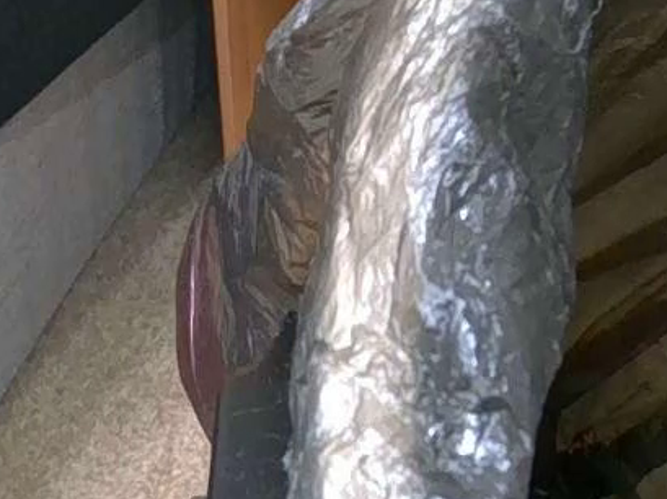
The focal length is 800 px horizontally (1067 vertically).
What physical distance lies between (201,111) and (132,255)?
13.7cm

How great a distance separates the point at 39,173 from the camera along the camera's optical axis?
0.49 meters

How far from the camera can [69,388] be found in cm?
49.3

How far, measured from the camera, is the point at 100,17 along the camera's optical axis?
0.51m

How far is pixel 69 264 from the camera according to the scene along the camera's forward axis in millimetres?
534

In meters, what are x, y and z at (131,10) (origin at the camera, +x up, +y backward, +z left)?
(0.121, -0.539, 0.138)

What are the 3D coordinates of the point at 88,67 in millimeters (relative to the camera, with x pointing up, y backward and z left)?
(87, -509, 159)

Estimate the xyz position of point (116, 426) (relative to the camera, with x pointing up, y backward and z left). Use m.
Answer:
(-0.081, -0.476, 0.133)

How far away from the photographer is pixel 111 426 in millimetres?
476

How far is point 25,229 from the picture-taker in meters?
0.48

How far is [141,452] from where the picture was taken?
467 mm

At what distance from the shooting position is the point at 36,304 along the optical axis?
50.8 centimetres

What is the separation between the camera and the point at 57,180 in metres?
0.51

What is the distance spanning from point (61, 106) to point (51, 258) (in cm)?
7.7
